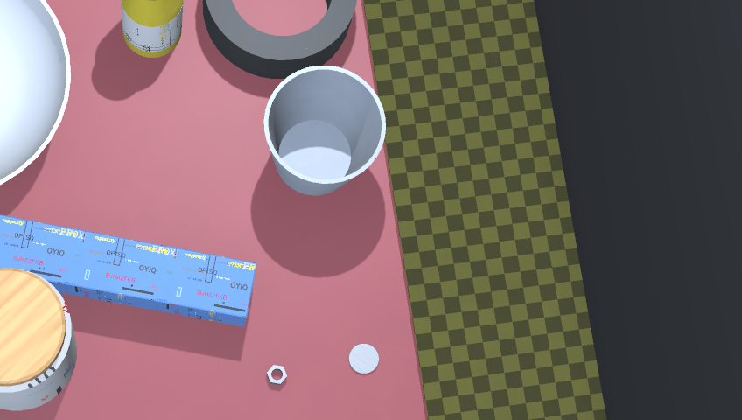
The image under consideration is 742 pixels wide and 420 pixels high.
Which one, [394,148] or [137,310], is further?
[394,148]

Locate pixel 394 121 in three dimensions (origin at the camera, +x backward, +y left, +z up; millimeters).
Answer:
(-2226, -26, 101)

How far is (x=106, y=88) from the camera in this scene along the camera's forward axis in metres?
1.451

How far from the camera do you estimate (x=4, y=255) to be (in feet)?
4.509

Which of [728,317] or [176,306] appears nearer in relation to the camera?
[176,306]

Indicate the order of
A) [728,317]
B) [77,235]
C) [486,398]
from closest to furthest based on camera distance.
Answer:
[77,235] → [728,317] → [486,398]

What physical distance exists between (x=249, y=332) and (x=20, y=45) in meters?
0.270

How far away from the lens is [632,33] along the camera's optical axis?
189.2 cm

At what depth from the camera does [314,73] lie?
1.382 metres

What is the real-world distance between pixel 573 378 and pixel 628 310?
18.0cm

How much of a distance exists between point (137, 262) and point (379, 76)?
890 mm

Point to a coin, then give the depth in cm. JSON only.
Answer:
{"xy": [363, 358], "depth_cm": 142.6}

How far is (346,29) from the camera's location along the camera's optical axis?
1446mm

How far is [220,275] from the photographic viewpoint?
4.555 ft

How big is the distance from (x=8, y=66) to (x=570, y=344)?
93.3 cm

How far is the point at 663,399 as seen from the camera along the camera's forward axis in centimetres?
193.9

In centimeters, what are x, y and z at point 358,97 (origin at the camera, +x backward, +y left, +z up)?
(-139.7, 0.9, 8.0)

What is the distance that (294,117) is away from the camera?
144.2 cm
